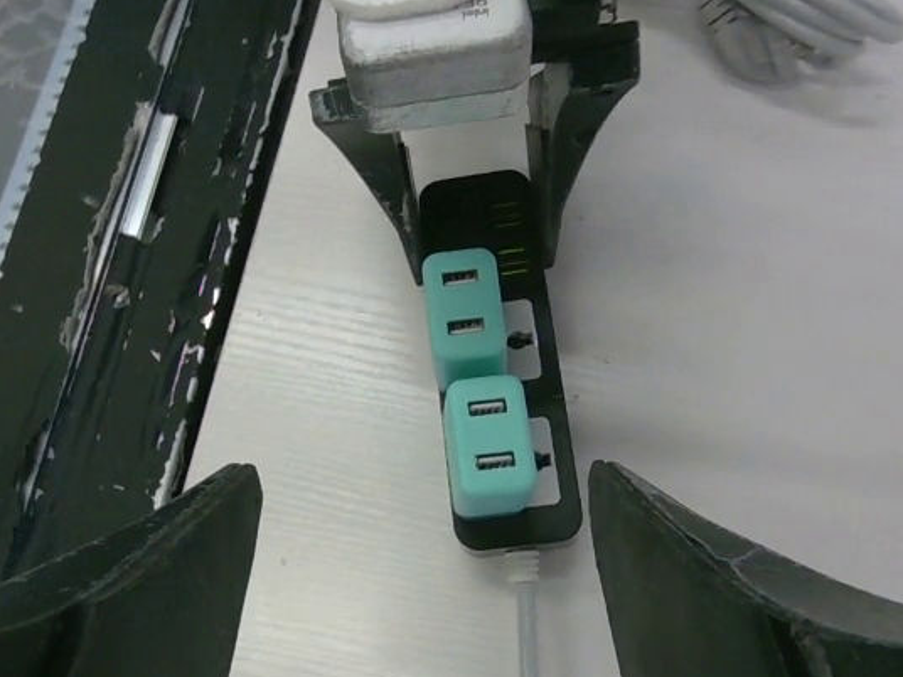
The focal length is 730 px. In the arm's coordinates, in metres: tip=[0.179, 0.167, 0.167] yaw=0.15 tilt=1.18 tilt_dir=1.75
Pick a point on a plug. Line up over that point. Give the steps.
Plug: pixel (492, 465)
Where the gripper would land: (451, 543)
Error right in the image ≈ 0.017 m
Error up in the image ≈ 0.018 m
Image right, in the arm's axes = (cos(yaw), sin(yaw)) = (cos(0.15), sin(0.15)) = (0.989, 0.149)
Image up, in the arm's axes = (-sin(yaw), cos(yaw)) = (-0.149, 0.989)
Move = error right × image right + error up × image up = 0.017 × (0.989, 0.149) + 0.018 × (-0.149, 0.989) = (0.014, 0.020) m
Goal = tip + move = (0.179, 0.167) + (0.014, 0.020) = (0.193, 0.187) m
Length of the move = √(0.014² + 0.020²) = 0.024 m
Lined up already (within 0.02 m)? 0.024 ≥ 0.02, so no
